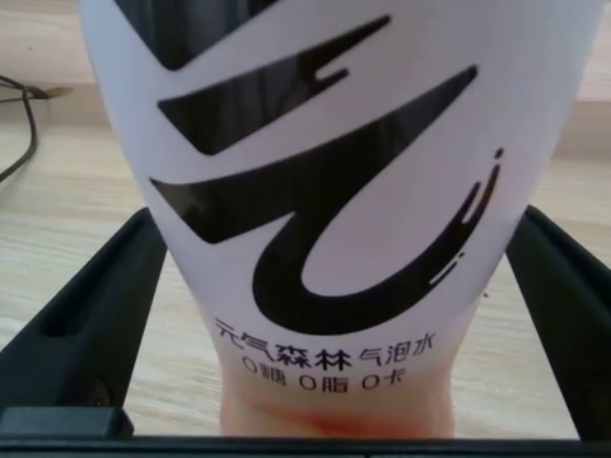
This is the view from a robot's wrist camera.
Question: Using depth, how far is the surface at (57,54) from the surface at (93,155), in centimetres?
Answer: 27.0

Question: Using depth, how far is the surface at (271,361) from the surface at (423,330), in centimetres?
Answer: 2.8

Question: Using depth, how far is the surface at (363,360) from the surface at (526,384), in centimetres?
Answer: 13.6

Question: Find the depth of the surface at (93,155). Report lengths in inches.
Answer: 14.7

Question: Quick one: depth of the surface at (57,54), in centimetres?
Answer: 54.1

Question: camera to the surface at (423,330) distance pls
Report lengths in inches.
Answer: 2.8

